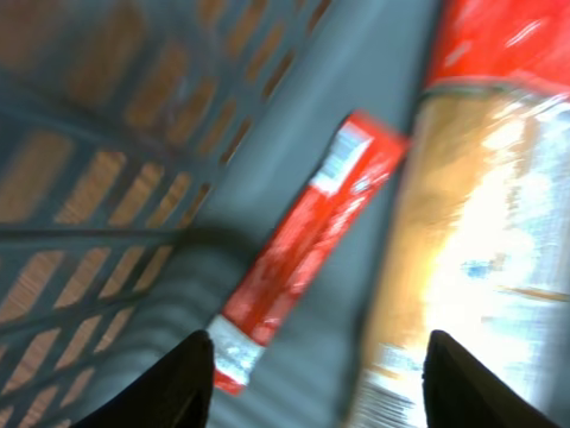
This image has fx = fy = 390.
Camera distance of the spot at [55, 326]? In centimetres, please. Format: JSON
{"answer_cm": 14.4}

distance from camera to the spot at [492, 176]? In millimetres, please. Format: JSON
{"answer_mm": 160}

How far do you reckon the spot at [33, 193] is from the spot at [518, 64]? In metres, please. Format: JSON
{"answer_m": 0.182}

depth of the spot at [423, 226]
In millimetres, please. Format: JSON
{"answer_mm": 167}

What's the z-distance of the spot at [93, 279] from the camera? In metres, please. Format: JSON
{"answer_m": 0.147}

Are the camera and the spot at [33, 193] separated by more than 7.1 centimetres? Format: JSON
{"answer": true}

